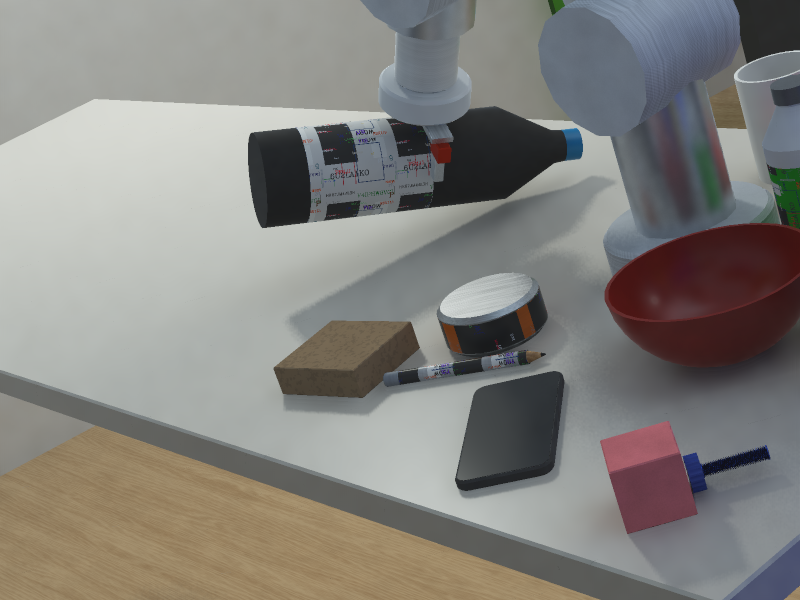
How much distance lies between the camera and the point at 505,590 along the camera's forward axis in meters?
2.724

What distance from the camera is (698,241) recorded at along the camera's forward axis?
1.332 meters

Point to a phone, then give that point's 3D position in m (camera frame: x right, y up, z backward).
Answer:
[511,431], at (0.078, -0.092, -1.248)

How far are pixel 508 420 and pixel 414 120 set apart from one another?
1.341 ft

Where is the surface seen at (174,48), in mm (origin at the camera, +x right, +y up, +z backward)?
(-479, 534, -3775)

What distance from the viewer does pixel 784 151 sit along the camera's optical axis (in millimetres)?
1320

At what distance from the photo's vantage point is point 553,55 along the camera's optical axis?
137.3cm

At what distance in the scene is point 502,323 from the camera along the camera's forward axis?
1381 mm

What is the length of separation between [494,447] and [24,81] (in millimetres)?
2586

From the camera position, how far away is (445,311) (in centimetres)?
141.2

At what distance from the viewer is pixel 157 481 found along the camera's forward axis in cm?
347.5

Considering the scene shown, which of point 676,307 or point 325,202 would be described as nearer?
point 676,307

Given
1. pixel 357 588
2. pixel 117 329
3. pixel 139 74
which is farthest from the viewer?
pixel 139 74

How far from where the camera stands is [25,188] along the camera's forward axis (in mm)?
2326

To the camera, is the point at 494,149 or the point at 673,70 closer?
the point at 673,70

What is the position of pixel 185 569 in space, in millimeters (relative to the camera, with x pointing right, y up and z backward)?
(-375, -472, -3109)

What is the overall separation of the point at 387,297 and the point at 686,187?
31.4cm

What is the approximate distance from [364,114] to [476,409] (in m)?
0.903

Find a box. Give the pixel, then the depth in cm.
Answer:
(346, 358), 141.3 cm
